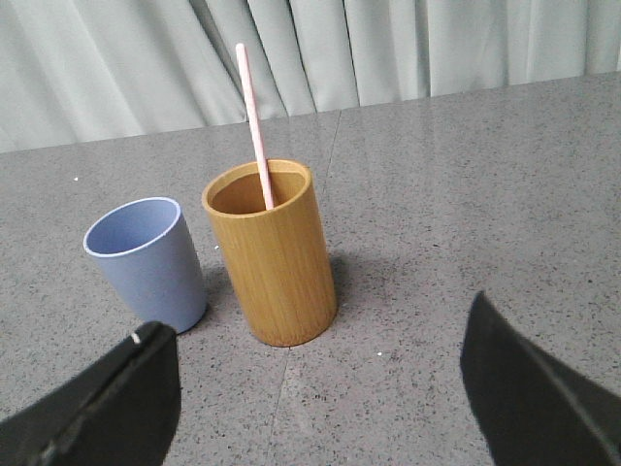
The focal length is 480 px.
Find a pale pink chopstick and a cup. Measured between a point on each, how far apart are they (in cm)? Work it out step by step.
Pale pink chopstick: at (240, 49), depth ~ 36.1 cm
Cup: at (169, 283), depth ~ 38.3 cm
Offset across the image ~ 18.9 cm
Depth offset = 38.3 - 36.1 = 2.2 cm
Distance = sqrt(offset across the image**2 + depth offset**2) = sqrt(18.9**2 + 2.2**2) = 19.0 cm
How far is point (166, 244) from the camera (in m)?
0.37
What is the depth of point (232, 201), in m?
0.38
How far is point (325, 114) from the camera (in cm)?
76.6
